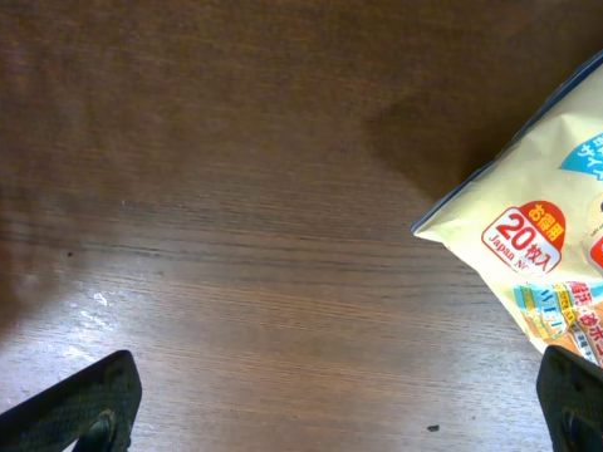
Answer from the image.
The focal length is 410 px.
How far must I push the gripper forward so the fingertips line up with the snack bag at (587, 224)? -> 8.4 cm
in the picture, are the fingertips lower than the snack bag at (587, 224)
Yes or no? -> yes
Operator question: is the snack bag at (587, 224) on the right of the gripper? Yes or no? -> yes
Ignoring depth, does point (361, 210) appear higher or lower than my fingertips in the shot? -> higher
